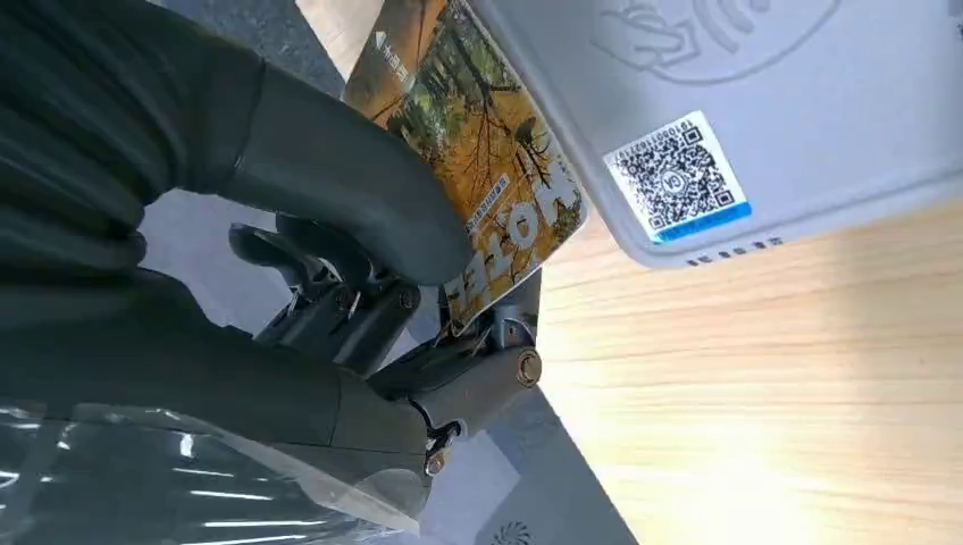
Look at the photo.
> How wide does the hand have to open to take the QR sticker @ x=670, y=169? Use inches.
I'd put it at 0.8 inches.
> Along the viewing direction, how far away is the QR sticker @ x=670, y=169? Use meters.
Maybe 0.103 meters.
